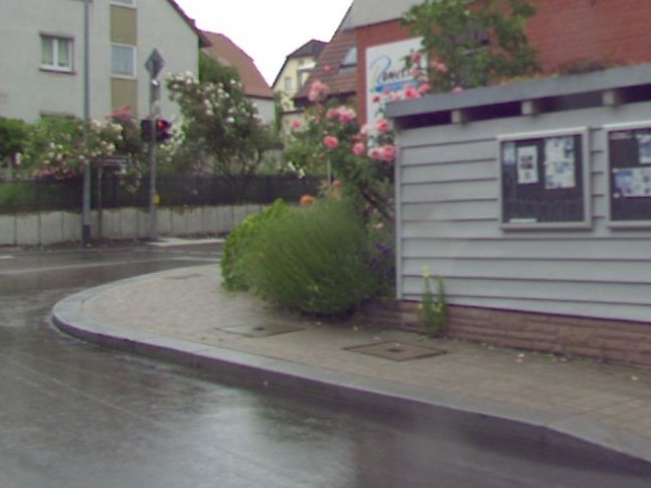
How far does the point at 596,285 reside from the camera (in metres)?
7.83

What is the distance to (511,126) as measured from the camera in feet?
27.8

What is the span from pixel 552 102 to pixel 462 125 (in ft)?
3.03

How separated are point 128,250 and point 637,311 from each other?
67.0 ft

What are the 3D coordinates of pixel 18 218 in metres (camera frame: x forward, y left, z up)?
(24.88, 6.76, 0.62)

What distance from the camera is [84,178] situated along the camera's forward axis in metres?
25.6

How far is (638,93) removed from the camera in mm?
7701

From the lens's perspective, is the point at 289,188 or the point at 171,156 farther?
the point at 289,188

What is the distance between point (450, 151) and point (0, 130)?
26.8 metres

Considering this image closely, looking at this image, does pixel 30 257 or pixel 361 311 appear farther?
pixel 30 257

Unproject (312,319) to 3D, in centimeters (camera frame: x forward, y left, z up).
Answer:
(1063, 10, -74)

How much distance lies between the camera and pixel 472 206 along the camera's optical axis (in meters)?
8.92

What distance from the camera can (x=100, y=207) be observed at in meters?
26.4

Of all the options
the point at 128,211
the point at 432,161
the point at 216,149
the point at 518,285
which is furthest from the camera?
the point at 216,149

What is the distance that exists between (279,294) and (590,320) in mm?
3912

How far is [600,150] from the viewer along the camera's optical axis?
7758 millimetres

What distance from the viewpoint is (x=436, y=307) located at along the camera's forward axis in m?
9.25

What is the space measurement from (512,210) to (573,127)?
0.96 metres

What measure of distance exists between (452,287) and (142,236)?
18.6 m

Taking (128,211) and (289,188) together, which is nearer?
(128,211)

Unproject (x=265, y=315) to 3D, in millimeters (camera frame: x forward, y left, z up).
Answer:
(11355, 594, -732)

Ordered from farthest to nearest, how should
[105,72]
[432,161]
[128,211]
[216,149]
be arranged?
1. [105,72]
2. [216,149]
3. [128,211]
4. [432,161]

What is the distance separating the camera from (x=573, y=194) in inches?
313
